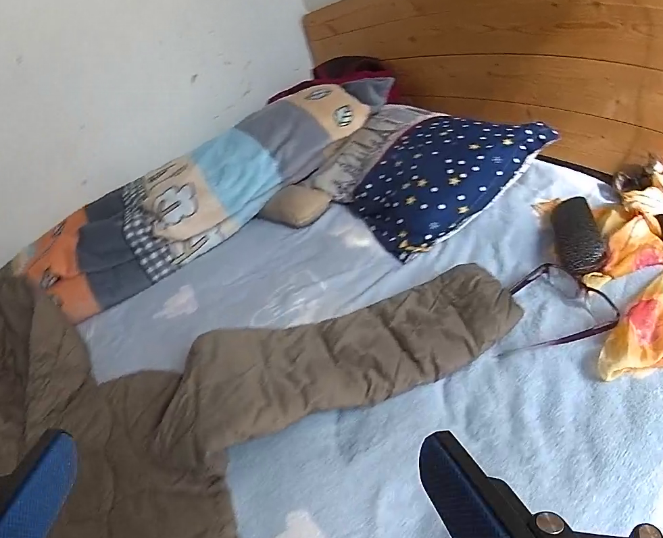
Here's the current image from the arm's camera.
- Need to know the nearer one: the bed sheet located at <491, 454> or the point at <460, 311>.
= bed sheet located at <491, 454>
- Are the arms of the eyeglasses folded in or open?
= Open
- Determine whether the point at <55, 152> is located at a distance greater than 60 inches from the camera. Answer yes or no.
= No
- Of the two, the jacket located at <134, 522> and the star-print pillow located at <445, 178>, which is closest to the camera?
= jacket
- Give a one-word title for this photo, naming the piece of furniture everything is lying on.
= Bed
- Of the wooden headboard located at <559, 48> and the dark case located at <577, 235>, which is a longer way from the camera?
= wooden headboard
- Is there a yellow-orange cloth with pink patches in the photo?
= Yes, on the right.
